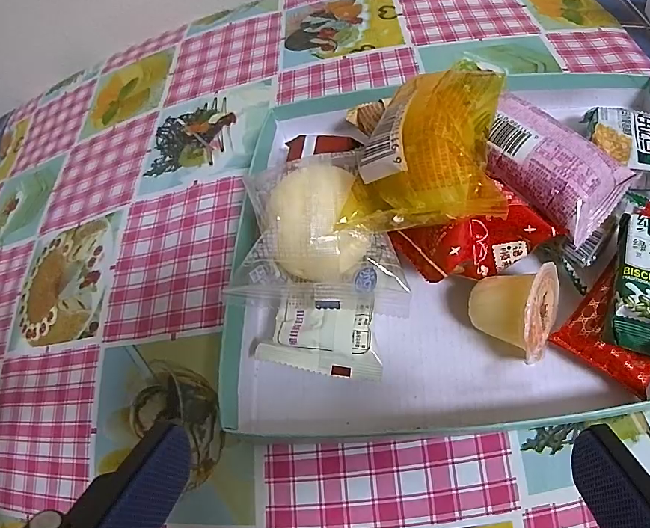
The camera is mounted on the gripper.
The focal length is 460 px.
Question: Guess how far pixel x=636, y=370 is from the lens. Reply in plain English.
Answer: Its depth is about 0.180 m.

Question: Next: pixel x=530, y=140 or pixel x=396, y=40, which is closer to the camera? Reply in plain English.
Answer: It's pixel x=530, y=140.

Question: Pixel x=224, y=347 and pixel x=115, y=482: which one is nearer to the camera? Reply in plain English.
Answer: Pixel x=115, y=482 is the nearer one.

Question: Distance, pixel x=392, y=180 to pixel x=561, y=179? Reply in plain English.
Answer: Best guess: 0.090 m.

